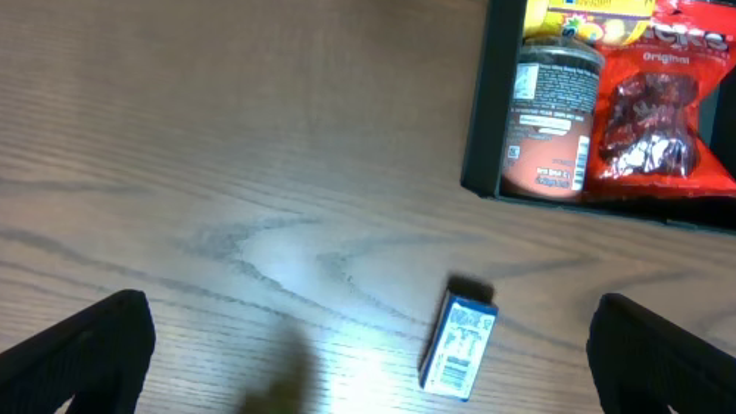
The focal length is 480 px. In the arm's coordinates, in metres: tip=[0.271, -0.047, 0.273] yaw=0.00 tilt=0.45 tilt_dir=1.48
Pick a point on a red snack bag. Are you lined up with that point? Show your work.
Red snack bag: at (652, 161)
Going straight down, the gripper lands at: (348, 188)
Offset right in the image ≈ 0.214 m
Offset up in the image ≈ 0.025 m
Image right, in the arm's axes = (cos(yaw), sin(yaw)) = (cos(0.00), sin(0.00)) = (1.000, 0.000)
Image up, in the arm's axes = (-sin(yaw), cos(yaw)) = (0.000, 1.000)
Move = offset right · image right + offset up · image up = 0.214 · (1.000, 0.000) + 0.025 · (0.000, 1.000) = (0.214, 0.025) m
Target = tip + move = (0.271, -0.047) + (0.214, 0.025) = (0.485, -0.022) m
Distance to move = √(0.214² + 0.025²) = 0.215 m
Lined up (within 0.02 m)? 0.215 ≥ 0.02, so no
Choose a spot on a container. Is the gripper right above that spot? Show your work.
Container: at (561, 65)
Going straight down, the gripper lands at: (348, 188)
Offset right in the image ≈ 0.136 m
Offset up in the image ≈ 0.087 m
Image right, in the arm's axes = (cos(yaw), sin(yaw)) = (cos(0.00), sin(0.00)) = (1.000, 0.000)
Image up, in the arm's axes = (-sin(yaw), cos(yaw)) = (0.000, 1.000)
Move = offset right · image right + offset up · image up = 0.136 · (1.000, 0.000) + 0.087 · (0.000, 1.000) = (0.136, 0.087) m
Target = tip + move = (0.271, -0.047) + (0.136, 0.087) = (0.407, 0.040) m
Distance to move = √(0.136² + 0.087²) = 0.161 m
Lined up (within 0.02 m)? 0.161 ≥ 0.02, so no
